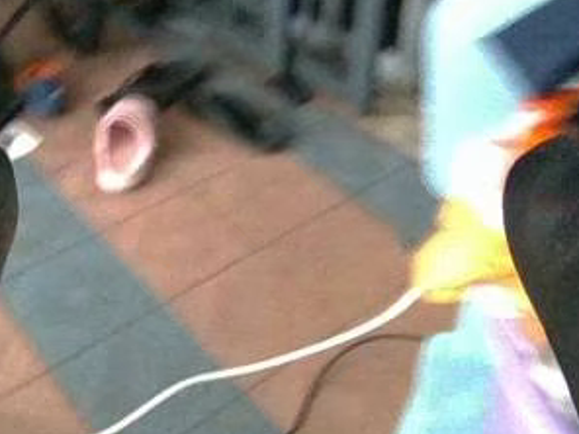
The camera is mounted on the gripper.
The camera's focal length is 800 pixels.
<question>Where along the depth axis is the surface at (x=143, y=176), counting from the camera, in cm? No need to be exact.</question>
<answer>129 cm</answer>
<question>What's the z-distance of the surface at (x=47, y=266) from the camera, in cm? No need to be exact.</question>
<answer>115 cm</answer>
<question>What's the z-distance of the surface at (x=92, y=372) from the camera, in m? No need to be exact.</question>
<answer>1.04 m</answer>
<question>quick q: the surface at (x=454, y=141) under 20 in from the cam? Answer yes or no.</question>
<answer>no</answer>
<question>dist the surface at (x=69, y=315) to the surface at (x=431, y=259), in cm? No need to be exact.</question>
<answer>76 cm</answer>
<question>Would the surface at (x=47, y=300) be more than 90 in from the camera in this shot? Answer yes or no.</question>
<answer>no</answer>
